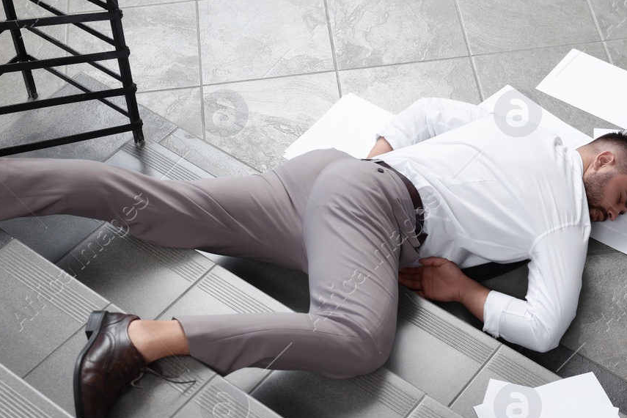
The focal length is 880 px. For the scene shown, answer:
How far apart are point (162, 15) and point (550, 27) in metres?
1.47

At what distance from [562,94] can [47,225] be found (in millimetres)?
1798

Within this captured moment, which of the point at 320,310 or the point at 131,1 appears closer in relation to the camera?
the point at 320,310

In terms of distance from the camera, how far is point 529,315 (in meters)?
2.35

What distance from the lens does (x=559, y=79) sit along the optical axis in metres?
3.18

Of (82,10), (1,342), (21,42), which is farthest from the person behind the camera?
(82,10)

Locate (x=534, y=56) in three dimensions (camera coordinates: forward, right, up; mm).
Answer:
(3257, 819, 562)

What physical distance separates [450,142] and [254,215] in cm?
60

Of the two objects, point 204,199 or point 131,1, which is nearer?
point 204,199

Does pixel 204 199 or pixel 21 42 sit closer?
pixel 204 199

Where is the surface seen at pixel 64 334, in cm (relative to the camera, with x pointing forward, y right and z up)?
(211, -58, -30)

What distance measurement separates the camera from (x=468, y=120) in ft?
8.82

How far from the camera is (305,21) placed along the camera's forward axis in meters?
3.40

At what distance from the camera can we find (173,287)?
2.35 meters

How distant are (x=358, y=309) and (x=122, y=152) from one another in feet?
3.79

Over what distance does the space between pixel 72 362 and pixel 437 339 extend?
0.95 meters

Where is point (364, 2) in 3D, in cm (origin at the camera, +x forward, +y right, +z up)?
(345, 20, 79)

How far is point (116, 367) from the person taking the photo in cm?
196

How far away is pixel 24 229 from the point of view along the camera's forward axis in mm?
2578

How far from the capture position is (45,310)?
7.07 ft

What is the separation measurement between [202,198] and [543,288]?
946mm

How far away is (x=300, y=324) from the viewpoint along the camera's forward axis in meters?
2.10

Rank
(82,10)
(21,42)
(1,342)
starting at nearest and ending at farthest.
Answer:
(1,342), (21,42), (82,10)
